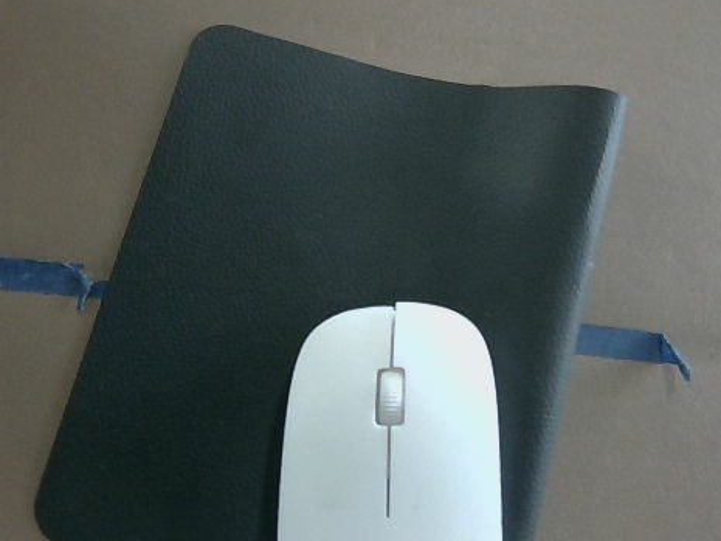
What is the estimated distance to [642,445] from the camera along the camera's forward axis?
21.8 centimetres

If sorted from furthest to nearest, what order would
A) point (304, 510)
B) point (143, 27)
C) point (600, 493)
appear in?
1. point (143, 27)
2. point (600, 493)
3. point (304, 510)

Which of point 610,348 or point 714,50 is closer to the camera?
point 610,348

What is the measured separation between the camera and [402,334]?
201mm

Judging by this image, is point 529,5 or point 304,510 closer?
point 304,510

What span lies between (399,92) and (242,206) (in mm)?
64

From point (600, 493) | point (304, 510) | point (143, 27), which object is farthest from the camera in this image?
point (143, 27)

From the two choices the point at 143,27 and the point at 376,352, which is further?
the point at 143,27

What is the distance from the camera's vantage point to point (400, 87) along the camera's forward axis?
0.237 metres

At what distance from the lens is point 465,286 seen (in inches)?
8.72

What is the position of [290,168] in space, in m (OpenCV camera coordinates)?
(-0.022, -0.032, 0.229)

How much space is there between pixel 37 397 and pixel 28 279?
0.035m

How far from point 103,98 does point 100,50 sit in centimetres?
1.7

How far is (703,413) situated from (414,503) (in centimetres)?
10.1

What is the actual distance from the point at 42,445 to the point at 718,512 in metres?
0.201

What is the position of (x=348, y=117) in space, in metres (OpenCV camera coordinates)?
(-0.004, -0.050, 0.233)

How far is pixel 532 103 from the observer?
0.233 m

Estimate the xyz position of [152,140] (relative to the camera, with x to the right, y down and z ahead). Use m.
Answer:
(-0.065, -0.041, 0.230)

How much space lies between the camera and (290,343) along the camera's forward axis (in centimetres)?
21.7

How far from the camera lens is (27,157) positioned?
225mm

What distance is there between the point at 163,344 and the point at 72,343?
26 millimetres

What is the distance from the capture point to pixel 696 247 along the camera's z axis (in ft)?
0.767

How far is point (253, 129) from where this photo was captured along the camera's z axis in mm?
231
